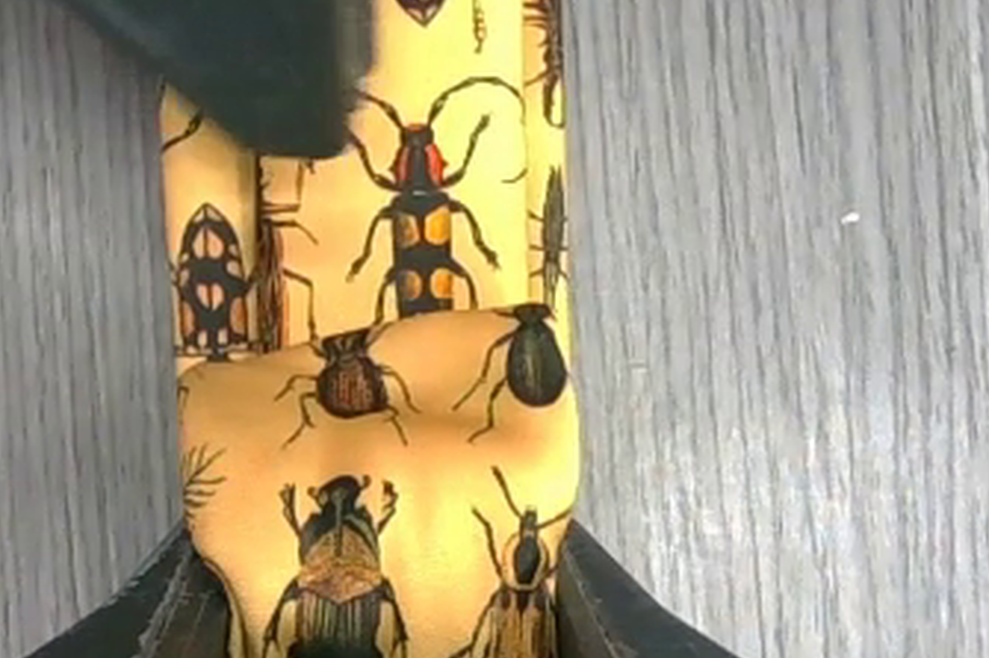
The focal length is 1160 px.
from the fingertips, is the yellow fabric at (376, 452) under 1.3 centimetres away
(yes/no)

No.

